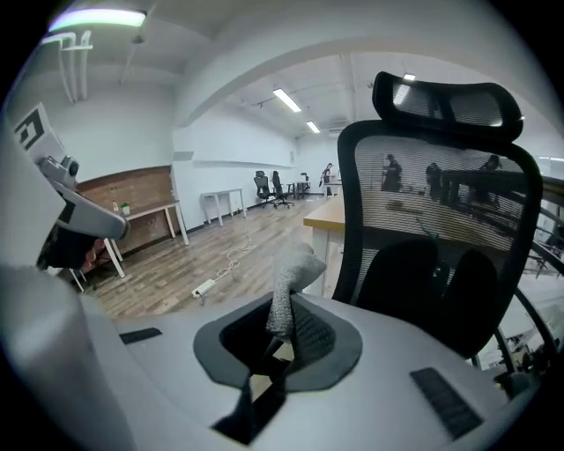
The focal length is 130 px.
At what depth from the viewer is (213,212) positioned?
2943 millimetres

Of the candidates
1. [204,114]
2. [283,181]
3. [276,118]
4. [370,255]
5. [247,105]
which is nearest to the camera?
[370,255]

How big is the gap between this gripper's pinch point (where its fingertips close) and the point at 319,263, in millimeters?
49

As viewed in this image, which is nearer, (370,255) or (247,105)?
(370,255)

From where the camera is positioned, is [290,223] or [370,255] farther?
[290,223]

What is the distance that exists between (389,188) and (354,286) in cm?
21.1

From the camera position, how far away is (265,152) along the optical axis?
4.055m

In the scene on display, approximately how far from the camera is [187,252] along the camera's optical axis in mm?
1685

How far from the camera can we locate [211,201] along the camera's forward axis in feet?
9.328

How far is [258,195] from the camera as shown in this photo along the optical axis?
4.070m

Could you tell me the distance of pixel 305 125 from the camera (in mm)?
4405

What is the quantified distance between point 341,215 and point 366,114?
538.6 cm

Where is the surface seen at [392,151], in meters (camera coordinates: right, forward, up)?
(0.217, 0.197, 0.151)

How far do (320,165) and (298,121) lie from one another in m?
1.968

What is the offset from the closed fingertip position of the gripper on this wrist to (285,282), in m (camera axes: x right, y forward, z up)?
(0.010, -0.003, 0.008)

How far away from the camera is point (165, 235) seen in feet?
6.850

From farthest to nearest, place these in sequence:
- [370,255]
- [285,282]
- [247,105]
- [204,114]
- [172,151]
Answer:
[247,105]
[204,114]
[172,151]
[370,255]
[285,282]

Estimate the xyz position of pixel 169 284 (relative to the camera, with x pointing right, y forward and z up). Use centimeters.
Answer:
(-115.7, 105.9, -59.2)

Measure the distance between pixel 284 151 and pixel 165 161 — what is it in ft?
13.945

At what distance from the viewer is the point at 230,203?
10.906 ft

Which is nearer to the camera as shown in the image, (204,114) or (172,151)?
(172,151)

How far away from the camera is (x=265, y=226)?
2523 millimetres

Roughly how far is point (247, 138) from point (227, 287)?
3.822 meters

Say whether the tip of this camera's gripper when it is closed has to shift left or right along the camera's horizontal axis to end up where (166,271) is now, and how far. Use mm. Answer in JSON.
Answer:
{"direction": "left", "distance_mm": 1385}

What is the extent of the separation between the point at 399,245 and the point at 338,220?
0.168m

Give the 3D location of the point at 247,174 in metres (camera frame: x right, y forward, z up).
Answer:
(-1.030, 3.664, 1.530)

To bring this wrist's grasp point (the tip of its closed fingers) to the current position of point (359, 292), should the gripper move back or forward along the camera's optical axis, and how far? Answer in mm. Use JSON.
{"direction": "forward", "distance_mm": 135}
